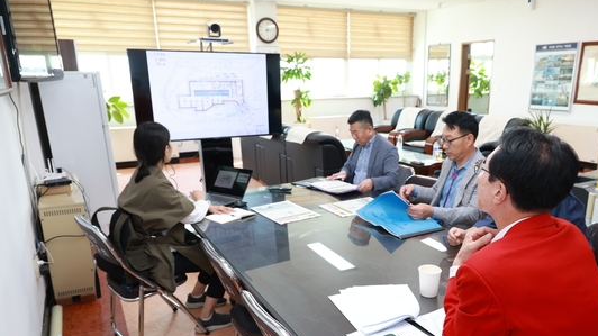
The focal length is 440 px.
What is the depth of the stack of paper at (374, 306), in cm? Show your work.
Opposite edges: (343, 315), (412, 292)
True span ≈ 24.1 cm
Apparent span = sqrt((412 - 343)^2 + (315 - 292)^2) = 73 px
Depth = focal length * true span / apparent span = 440 * 24.1 / 73 = 145.3 cm
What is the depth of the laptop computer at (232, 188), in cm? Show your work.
Opposite edges: (206, 199), (251, 170)
True span ≈ 35.0 cm
Apparent span = sqrt((251 - 206)^2 + (199 - 170)^2) = 54 px
Depth = focal length * true span / apparent span = 440 * 35.0 / 54 = 285.2 cm
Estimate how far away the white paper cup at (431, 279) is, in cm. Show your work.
Opposite edges: (429, 264), (429, 298)
True span ≈ 11.8 cm
Apparent span = 298 - 264 = 34 px
Depth = focal length * true span / apparent span = 440 * 11.8 / 34 = 152.7 cm
